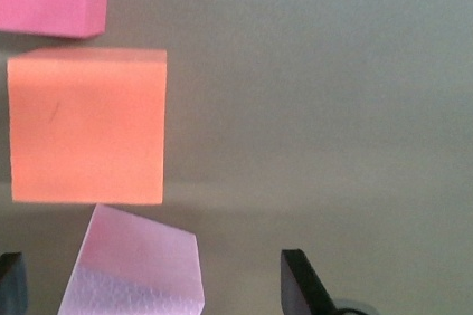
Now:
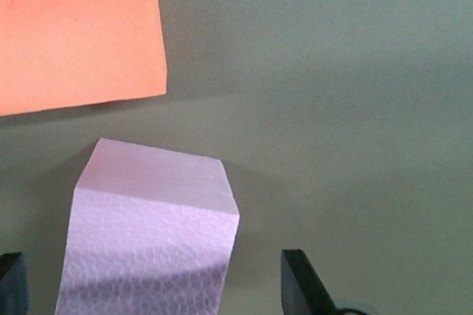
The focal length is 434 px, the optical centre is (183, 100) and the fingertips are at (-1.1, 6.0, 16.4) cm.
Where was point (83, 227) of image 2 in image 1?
[77, 295]
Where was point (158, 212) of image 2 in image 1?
[140, 292]
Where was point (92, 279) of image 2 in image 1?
out of view
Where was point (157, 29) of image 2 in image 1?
[161, 153]
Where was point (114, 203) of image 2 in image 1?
[106, 282]
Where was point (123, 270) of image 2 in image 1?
out of view
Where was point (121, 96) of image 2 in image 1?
[126, 201]
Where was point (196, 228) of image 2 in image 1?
[168, 308]
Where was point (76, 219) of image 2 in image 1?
[72, 288]
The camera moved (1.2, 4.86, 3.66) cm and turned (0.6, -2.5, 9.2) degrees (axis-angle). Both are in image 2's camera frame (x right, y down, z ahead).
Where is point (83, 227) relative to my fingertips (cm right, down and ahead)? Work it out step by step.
In image 1: (77, 295)
Lens distortion: small
Without the rotation = (77, 295) rotated by (-0.6, 2.5, -9.2) degrees = (129, 312)
Shift in y = 312 − 227 = 85 px
Pixels from centre = 312 − 100 = 212 px
Depth = (focal length × move down − pixels from centre × move ahead) / shift = (434 × 4.86 − 212 × 3.66) / 85 = (2109.24 − 775.92) / 85 = 1333.32 / 85 = 15.7 cm
Right of the camera = (x − centre x) × depth / focal length = (83 − 183) × 15.7 / 434 = -3.6 cm
Down from the camera = (y − centre y) × depth / focal length = (227 − 100) × 15.7 / 434 = 4.6 cm
From the fingertips = (right, down, depth) − fingertips = (-3.6, 4.6, 15.7) − (-1.1, 6.0, 16.4) = (-2.5, -1.4, -0.7) cm
Between the fingers? maybe
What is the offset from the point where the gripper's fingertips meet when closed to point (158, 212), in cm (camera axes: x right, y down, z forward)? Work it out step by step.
In image 1: (140, 292)
Lens distortion: small
Without the rotation = (140, 292) rotated by (-0.6, 2.5, -9.2) degrees = (190, 300)
Shift in y = 300 − 212 = 88 px
Pixels from centre = 300 − 100 = 200 px
Depth = (focal length × move down − pixels from centre × move ahead) / shift = (434 × 4.86 − 200 × 3.66) / 88 = (2109.24 − 732) / 88 = 1377.24 / 88 = 15.7 cm
Right of the camera = (x − centre x) × depth / focal length = (158 − 183) × 15.7 / 434 = -0.9 cm
Down from the camera = (y − centre y) × depth / focal length = (212 − 100) × 15.7 / 434 = 4.1 cm
From the fingertips = (right, down, depth) − fingertips = (-0.9, 4.1, 15.7) − (-1.1, 6.0, 16.4) = (0.2, -1.9, -0.7) cm
Between the fingers? no
